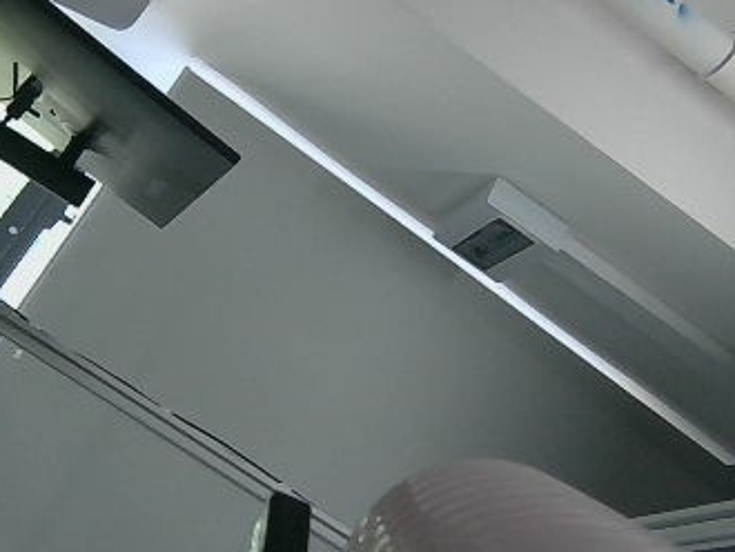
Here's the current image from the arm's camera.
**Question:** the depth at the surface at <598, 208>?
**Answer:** That's 2.68 metres.

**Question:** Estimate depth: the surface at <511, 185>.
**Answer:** It's 2.74 metres away.

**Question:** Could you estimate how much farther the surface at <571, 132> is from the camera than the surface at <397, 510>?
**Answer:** About 2.26 metres.

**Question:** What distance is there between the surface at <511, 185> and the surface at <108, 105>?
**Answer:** About 1.78 metres apart.

